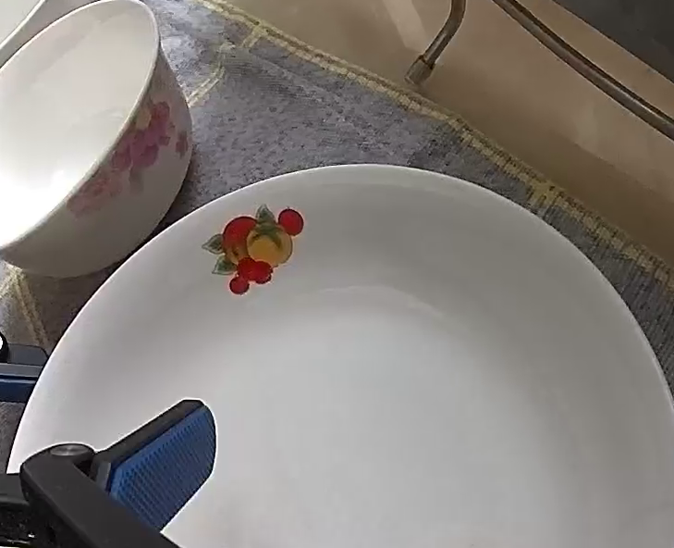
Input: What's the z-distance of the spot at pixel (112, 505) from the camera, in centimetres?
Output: 8 centimetres
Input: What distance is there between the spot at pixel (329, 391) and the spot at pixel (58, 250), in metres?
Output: 0.10 metres
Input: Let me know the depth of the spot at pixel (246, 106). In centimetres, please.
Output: 26 centimetres
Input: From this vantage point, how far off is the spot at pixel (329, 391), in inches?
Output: 7 inches
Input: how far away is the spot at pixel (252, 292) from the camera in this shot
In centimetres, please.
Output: 19 centimetres
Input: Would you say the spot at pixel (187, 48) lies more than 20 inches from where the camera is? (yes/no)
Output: No
